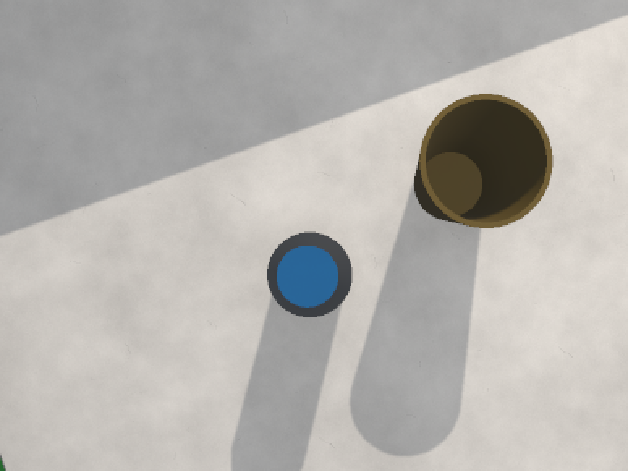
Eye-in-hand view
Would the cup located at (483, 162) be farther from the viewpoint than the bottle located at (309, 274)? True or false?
True

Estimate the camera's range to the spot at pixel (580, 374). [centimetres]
47.5 centimetres from the camera.

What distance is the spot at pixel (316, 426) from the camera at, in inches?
Approximately 18.8 inches.

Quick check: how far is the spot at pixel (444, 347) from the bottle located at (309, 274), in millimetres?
Estimated: 168 millimetres.

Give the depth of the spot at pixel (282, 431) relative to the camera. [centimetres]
Approximately 47.8 centimetres.

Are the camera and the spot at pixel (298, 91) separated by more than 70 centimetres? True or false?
False

